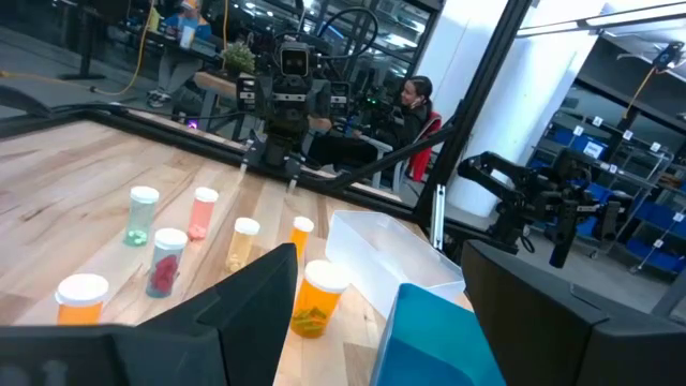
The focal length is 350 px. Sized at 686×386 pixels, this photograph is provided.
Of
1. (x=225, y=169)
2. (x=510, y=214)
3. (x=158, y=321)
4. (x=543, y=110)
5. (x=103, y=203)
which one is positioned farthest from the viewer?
(x=543, y=110)

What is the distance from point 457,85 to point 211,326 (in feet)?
11.800

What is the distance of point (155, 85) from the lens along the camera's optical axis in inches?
126.91

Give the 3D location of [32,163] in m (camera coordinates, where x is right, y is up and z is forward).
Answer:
(-0.412, 0.044, 0.451)

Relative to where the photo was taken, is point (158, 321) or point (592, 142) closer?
point (158, 321)

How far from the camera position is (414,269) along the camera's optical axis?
54.9 cm

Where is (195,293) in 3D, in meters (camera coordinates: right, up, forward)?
(-0.152, -0.098, 0.350)

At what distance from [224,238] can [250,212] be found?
103 mm

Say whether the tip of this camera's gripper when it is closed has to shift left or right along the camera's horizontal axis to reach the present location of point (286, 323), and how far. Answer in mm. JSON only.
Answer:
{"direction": "left", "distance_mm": 26}

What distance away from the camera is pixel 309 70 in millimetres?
570

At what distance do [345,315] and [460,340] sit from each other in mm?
131

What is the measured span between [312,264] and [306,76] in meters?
0.346

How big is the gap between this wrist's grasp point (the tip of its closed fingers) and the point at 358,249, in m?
0.367

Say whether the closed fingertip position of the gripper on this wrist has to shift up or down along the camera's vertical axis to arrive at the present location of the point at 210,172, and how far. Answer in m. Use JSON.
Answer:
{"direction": "up", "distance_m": 0.065}

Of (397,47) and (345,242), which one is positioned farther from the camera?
(397,47)

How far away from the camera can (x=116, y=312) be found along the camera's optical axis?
0.294m

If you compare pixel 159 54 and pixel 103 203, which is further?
pixel 159 54

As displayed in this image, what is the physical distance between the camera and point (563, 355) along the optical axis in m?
0.062

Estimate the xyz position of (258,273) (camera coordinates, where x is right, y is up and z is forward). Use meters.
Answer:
(-0.020, -0.018, 0.081)

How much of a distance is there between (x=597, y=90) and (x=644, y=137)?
70.7cm

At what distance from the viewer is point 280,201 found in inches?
25.44

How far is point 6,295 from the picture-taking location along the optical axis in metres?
0.272

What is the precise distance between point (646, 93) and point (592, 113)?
502 millimetres

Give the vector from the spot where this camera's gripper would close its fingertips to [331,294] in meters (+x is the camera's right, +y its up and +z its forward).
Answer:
(-0.024, -0.074, 0.221)

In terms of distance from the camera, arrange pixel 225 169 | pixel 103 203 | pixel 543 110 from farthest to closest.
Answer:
pixel 543 110 → pixel 225 169 → pixel 103 203

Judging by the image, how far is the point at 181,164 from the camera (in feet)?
2.066

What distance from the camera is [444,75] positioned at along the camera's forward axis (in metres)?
3.305
